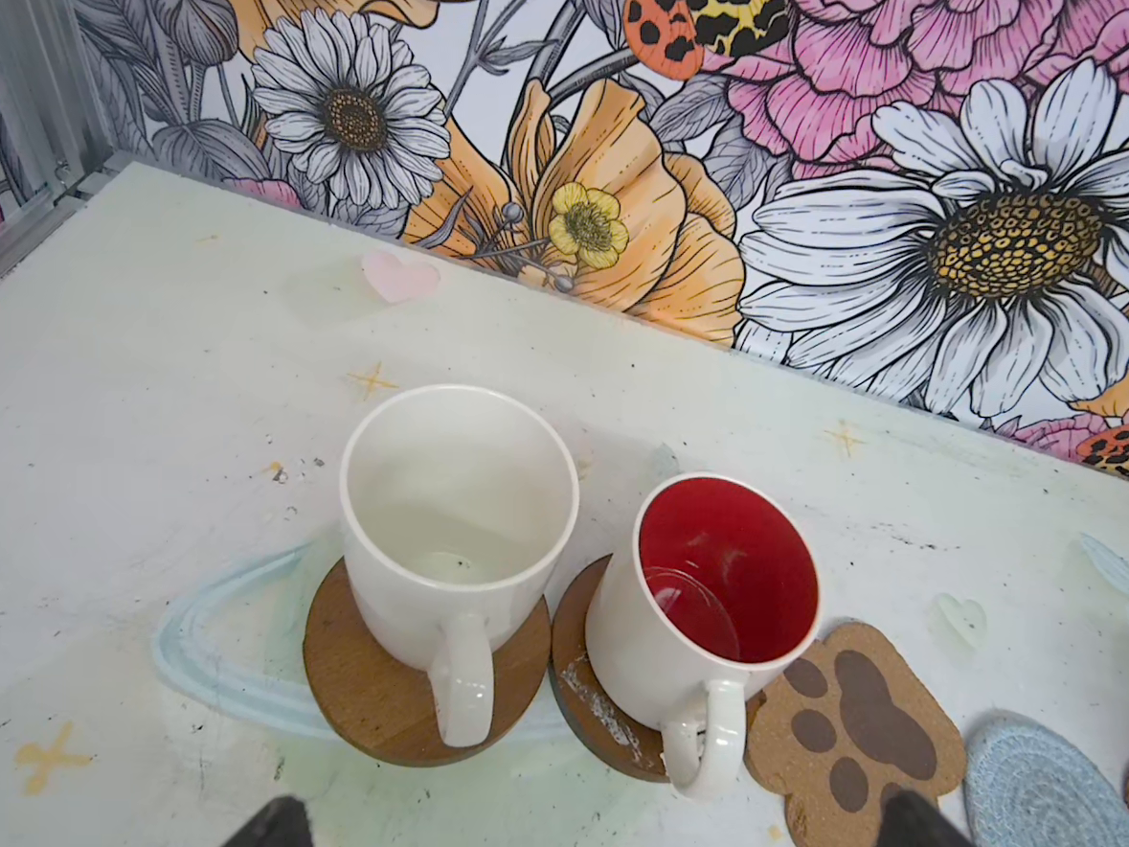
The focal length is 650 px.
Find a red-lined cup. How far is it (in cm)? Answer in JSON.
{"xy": [708, 594], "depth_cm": 33.8}
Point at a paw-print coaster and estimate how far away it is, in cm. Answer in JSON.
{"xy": [854, 738], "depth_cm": 33.1}
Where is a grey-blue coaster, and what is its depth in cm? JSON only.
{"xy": [1052, 826], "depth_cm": 33.3}
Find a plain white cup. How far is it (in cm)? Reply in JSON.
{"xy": [459, 470], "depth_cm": 27.1}
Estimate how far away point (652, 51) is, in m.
0.382
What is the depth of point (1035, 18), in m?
0.348
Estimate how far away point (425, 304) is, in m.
0.434
